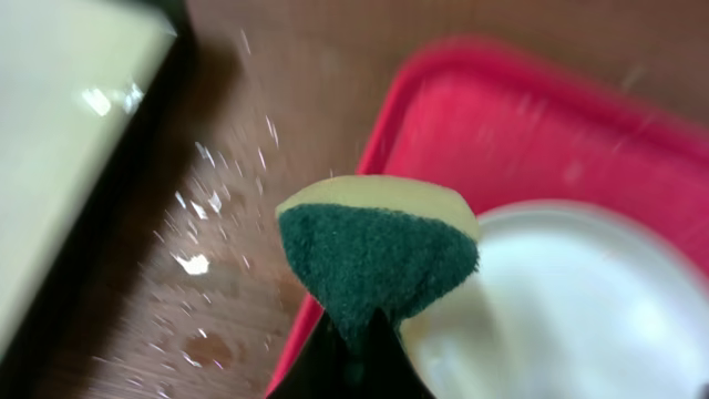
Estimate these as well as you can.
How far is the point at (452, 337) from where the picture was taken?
0.177 m

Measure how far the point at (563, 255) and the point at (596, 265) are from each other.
0.019 m

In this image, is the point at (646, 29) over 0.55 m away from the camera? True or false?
false

